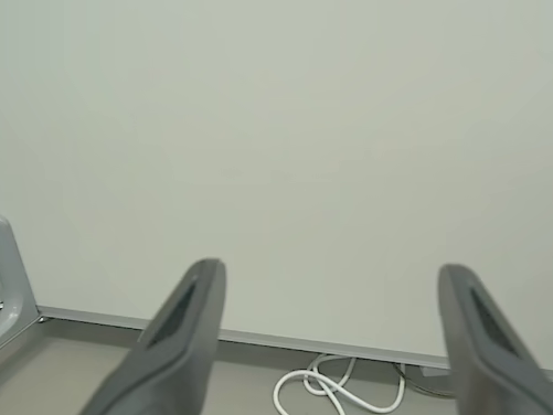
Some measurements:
Camera distance of point (x=297, y=173) (meters)?
Answer:
0.694
distance from camera to point (x=435, y=31) (meters)?
Answer:
0.575
Could you estimate how far point (x=361, y=389) is from the camera (meters)?
Answer:
0.796
What's the depth to point (x=131, y=325) (meters)?
Answer:
0.898
